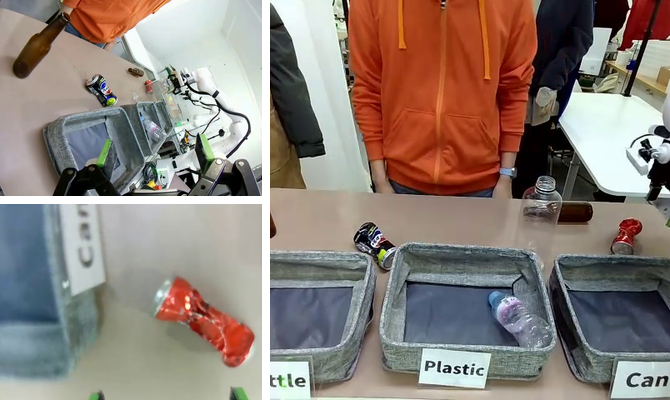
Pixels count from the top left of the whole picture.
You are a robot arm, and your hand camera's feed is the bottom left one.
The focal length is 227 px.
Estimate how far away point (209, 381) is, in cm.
31.0
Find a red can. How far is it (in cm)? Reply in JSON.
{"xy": [204, 321], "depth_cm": 22.6}
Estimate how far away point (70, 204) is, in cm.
16.4
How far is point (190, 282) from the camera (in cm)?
25.6
